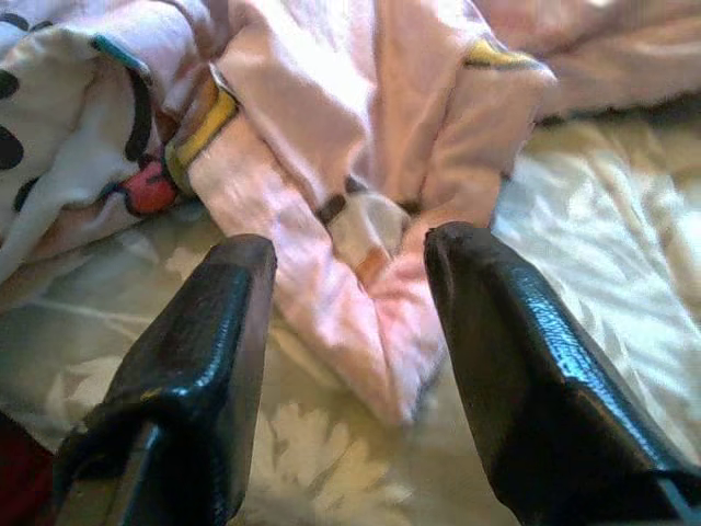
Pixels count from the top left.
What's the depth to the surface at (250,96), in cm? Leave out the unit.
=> 23.2
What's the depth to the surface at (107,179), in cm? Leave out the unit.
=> 23.0
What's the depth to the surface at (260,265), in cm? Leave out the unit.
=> 8.4
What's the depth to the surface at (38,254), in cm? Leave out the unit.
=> 22.6
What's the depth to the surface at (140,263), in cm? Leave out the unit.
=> 24.8
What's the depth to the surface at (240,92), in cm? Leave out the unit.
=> 23.4
